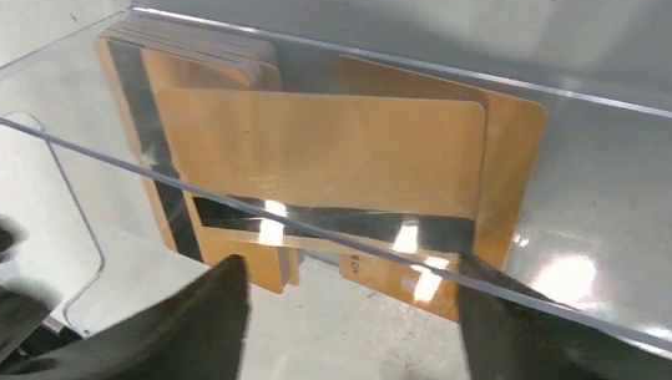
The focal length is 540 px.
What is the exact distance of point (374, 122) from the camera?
128 millimetres

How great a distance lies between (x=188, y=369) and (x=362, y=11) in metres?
0.089

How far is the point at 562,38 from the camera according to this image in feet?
0.365

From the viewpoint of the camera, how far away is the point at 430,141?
0.127m

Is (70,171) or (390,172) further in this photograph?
(70,171)

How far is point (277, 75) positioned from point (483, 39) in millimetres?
51

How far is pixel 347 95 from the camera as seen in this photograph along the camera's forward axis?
0.129 meters

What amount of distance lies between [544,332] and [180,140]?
102 mm

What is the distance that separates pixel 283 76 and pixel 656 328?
12.2 cm

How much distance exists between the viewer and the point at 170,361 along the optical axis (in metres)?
0.087

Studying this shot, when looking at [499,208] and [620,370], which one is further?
[499,208]

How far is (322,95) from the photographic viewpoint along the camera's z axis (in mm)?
130

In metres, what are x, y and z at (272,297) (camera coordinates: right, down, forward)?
(-0.028, 0.047, 0.233)

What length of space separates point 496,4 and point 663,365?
0.077 m

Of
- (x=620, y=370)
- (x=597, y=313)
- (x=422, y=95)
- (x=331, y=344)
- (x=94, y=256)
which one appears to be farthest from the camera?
(x=94, y=256)

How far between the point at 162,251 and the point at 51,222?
8.8 cm

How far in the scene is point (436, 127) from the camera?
0.126 metres

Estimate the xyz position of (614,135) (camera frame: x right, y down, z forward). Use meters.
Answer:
(0.062, -0.012, 0.118)

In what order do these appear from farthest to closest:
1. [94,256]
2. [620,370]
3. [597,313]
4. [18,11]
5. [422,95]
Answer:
[94,256], [18,11], [597,313], [422,95], [620,370]

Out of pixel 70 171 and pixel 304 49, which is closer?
pixel 304 49

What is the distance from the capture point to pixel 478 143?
0.126 metres

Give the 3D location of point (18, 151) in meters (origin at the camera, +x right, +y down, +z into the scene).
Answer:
(-0.154, -0.019, 0.265)

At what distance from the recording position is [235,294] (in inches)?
5.20
